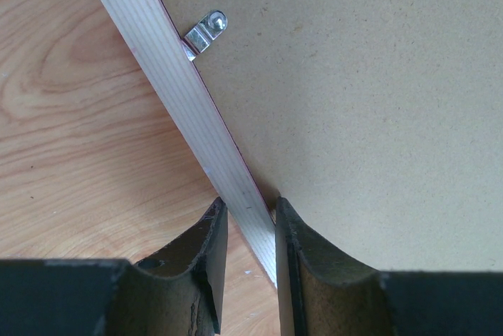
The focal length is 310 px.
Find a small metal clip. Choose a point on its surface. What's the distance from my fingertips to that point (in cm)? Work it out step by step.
Where the fingertips would meet: at (252, 203), depth ~ 14.9 cm
Small metal clip: at (206, 31), depth ~ 11.0 cm
Forward = object depth - fingertip depth = 11.0 - 14.9 = -3.9 cm
Right of the fingertips ~ -1.6 cm
Down from the fingertips ~ -6.7 cm
Straight-line distance = sqrt(forward**2 + right**2 + down**2) = sqrt((-3.9)**2 + (-1.6)**2 + (-6.7)**2) = 7.9 cm
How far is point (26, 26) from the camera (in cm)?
10.6
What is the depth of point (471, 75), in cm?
13.7
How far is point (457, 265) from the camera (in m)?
0.199
